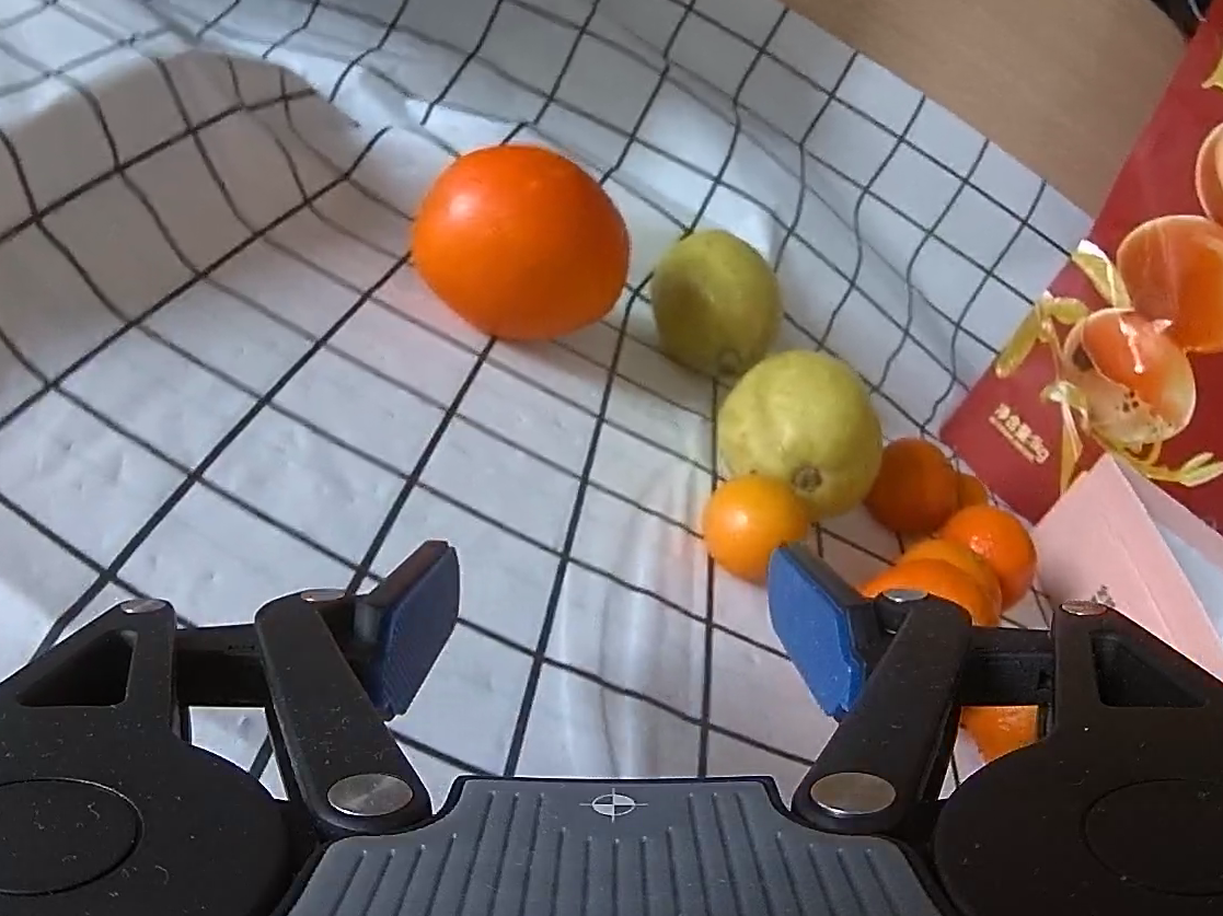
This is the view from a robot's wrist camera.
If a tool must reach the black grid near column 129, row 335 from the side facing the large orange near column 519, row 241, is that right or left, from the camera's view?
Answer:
right
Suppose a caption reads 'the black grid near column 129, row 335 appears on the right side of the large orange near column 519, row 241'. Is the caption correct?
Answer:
no
